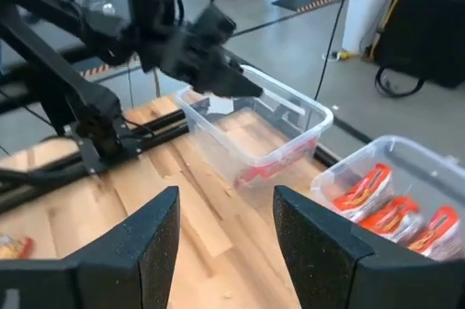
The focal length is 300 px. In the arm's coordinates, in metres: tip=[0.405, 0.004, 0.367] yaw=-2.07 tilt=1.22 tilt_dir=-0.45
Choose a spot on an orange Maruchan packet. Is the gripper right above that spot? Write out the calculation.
Orange Maruchan packet: at (364, 199)
Going straight down, the gripper lands: below the picture
Gap right in the picture ≈ 0.185 m
Gap up in the picture ≈ 0.199 m
Picture right, in the arm's axes = (cos(yaw), sin(yaw)) = (cos(-2.07), sin(-2.07)) = (-0.479, -0.878)
Picture up, in the arm's axes = (-sin(yaw), cos(yaw)) = (0.878, -0.479)
Move = gap right × picture right + gap up × picture up = 0.185 × (-0.479, -0.878) + 0.199 × (0.878, -0.479) = (0.086, -0.258) m
Goal = tip + move = (0.405, 0.004) + (0.086, -0.258) = (0.491, -0.254) m
Length of the move = √(0.086² + (-0.258)²) = 0.272 m
Lined up (within 0.02 m)? 0.272 ≥ 0.02, so no
